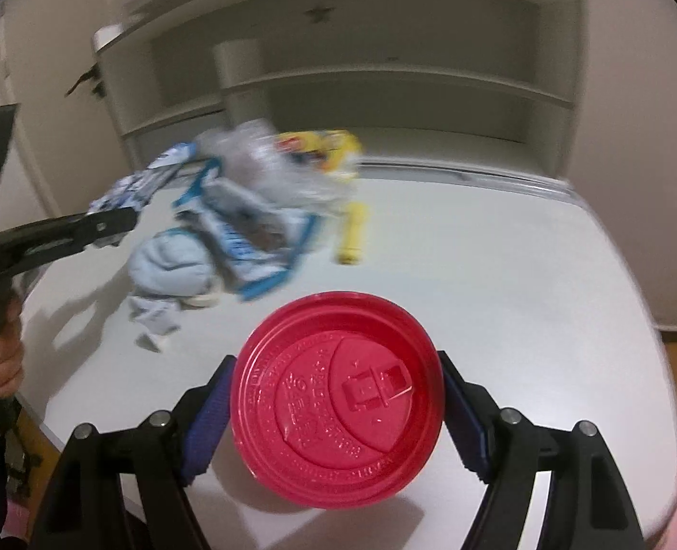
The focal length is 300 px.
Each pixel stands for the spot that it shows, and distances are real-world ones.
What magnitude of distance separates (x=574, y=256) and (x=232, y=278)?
1.061 feet

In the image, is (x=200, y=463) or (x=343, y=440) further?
(x=343, y=440)

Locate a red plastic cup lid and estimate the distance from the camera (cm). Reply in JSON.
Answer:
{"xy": [338, 404], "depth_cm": 10.2}

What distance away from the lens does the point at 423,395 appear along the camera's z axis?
99 millimetres

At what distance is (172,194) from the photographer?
0.378 meters

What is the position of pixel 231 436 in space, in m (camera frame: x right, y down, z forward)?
(-0.063, 0.095, 0.146)

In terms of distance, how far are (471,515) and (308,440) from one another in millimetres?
103

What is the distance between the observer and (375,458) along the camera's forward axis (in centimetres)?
8.9

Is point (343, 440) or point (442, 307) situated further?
point (442, 307)

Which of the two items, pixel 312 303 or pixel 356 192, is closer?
pixel 312 303

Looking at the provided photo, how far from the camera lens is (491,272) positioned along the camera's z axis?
218 millimetres

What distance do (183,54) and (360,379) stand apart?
25.61 inches

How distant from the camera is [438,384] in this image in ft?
0.322

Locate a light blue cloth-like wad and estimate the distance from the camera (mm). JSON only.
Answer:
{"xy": [172, 267], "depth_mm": 190}

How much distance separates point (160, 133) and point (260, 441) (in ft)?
1.755

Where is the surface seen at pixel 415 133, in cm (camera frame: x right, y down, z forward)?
(13.0, -24.1, 44.9)

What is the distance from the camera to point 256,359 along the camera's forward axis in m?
0.109

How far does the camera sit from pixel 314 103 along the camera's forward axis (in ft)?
1.535

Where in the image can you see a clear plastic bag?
(262, 162)

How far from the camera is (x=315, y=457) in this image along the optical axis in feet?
0.294
